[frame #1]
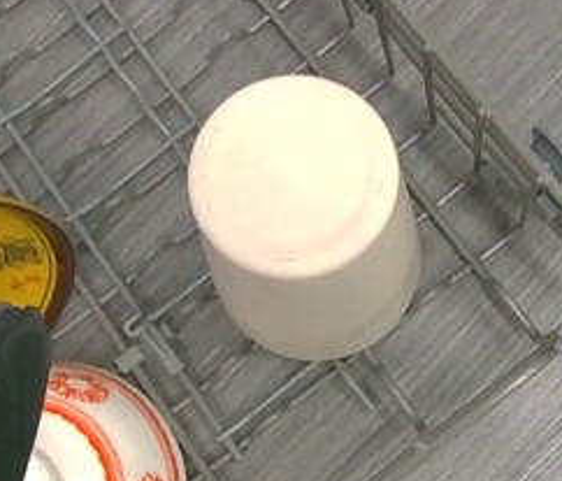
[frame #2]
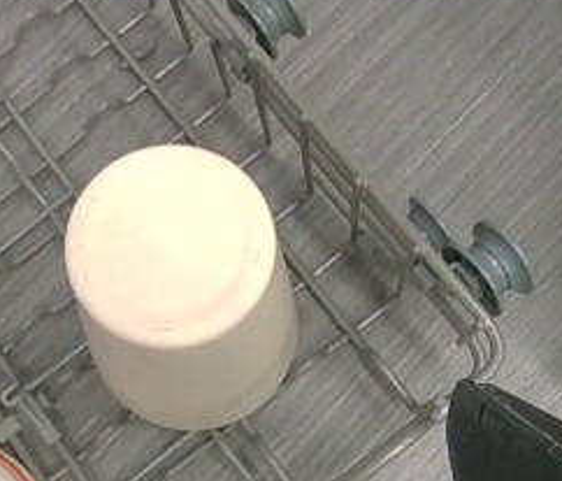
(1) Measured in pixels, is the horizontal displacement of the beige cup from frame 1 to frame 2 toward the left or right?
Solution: Left.
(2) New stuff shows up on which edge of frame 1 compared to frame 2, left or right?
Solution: Left.
